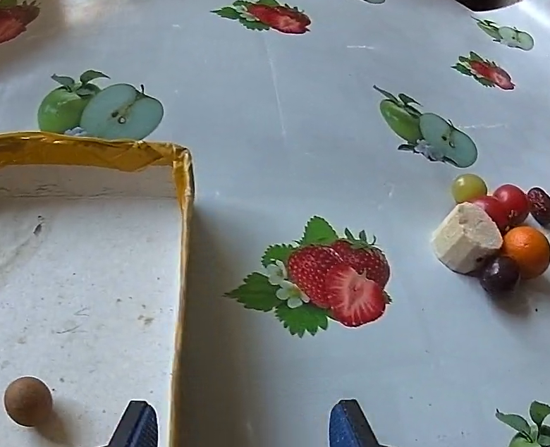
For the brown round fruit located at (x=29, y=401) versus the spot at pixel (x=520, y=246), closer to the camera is the brown round fruit located at (x=29, y=401).
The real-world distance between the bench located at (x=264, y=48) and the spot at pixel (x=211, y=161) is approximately thirteen centimetres.
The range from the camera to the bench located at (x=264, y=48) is thirty-four centimetres.
